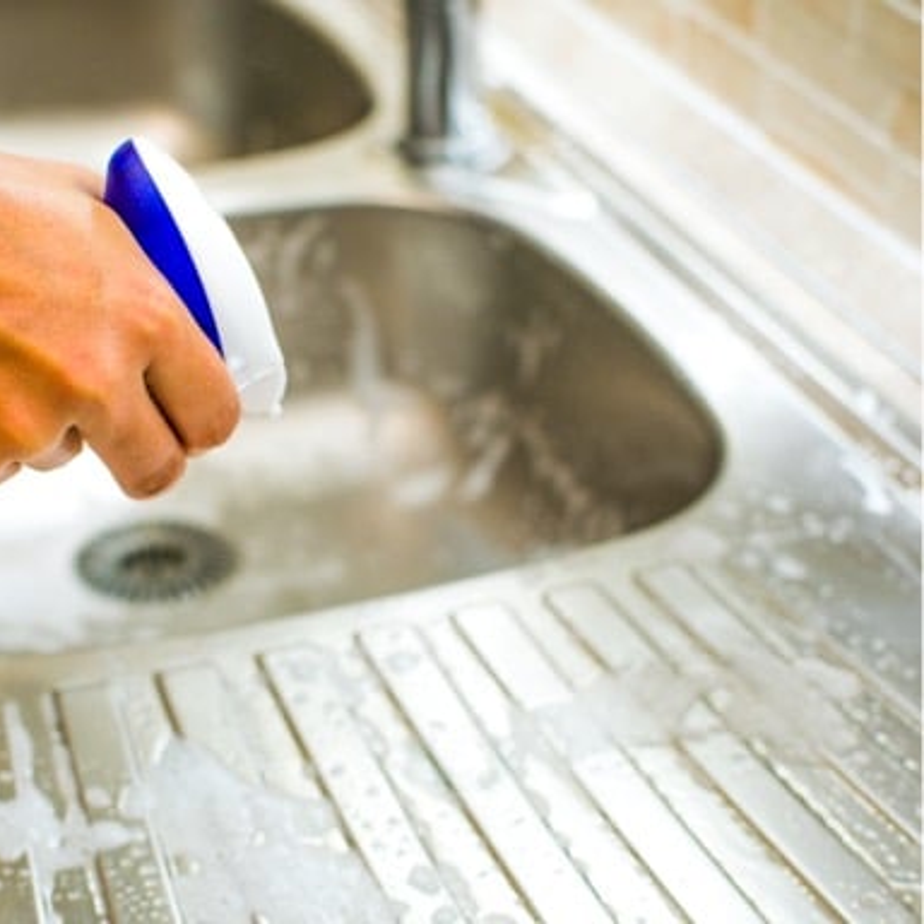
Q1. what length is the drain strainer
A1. 0.2 feet

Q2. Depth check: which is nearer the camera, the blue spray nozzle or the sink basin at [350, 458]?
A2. the blue spray nozzle

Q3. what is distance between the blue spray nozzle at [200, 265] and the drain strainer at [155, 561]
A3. 1.5 feet

